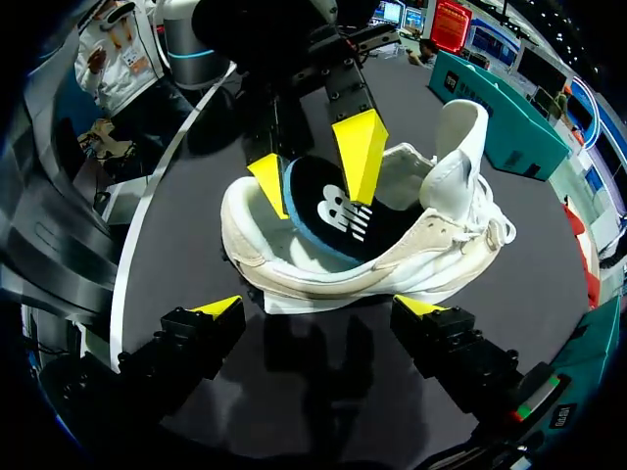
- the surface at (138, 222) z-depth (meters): 0.234
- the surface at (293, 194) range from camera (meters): 0.100
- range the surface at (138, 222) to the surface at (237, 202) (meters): 0.272
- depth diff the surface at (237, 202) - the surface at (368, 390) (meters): -0.046
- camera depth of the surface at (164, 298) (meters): 0.182
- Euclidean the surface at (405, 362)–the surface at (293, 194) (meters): 0.183
